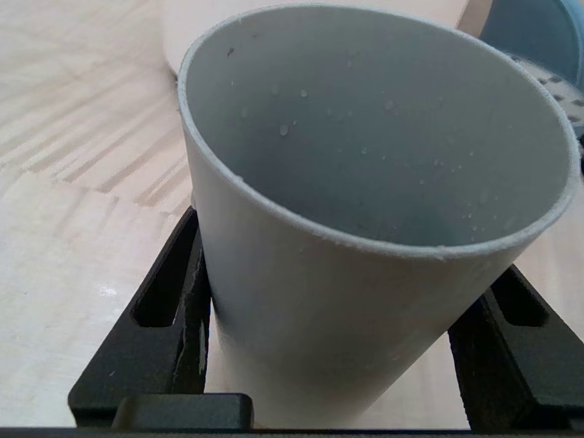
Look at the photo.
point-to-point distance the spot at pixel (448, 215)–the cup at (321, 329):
2 inches
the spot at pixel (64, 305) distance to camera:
7 inches
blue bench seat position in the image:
not in frame
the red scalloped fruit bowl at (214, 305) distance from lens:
not visible
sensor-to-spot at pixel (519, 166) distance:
3 inches
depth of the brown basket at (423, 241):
not in the image
